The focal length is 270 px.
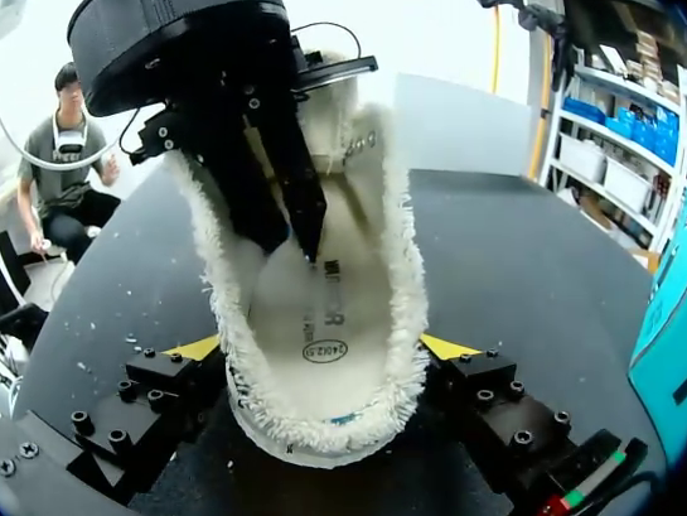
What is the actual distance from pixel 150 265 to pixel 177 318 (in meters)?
0.066

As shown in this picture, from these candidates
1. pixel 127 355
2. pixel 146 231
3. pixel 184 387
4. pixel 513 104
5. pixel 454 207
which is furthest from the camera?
pixel 513 104

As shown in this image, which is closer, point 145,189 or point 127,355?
point 127,355

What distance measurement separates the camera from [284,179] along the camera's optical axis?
0.122 meters

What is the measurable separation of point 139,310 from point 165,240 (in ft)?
0.272

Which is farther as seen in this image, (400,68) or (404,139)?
(400,68)

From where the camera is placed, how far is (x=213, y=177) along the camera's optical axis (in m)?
0.115

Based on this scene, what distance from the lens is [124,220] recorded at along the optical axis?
0.215 meters

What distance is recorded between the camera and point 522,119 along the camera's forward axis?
347 mm

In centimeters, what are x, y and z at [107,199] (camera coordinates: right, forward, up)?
(-104.2, 82.0, 24.5)

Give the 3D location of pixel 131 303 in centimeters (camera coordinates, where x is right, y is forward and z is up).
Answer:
(-13.4, 13.0, -3.1)

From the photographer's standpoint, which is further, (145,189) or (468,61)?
(468,61)

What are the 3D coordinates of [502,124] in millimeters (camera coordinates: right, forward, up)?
(272, 349, 218)

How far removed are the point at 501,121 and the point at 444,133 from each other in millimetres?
122

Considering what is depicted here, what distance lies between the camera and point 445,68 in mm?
1312

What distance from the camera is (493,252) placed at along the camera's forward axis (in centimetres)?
20.2

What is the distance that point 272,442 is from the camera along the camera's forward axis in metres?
0.071

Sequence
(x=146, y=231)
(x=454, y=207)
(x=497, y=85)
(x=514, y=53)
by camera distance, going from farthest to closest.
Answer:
(x=514, y=53) > (x=497, y=85) > (x=454, y=207) > (x=146, y=231)

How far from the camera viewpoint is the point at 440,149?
0.360 meters

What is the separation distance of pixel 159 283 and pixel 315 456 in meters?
0.146

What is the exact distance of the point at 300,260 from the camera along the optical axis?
5.79 inches

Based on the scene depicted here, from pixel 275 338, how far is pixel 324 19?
1.617m

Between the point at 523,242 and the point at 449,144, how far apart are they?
0.209 metres
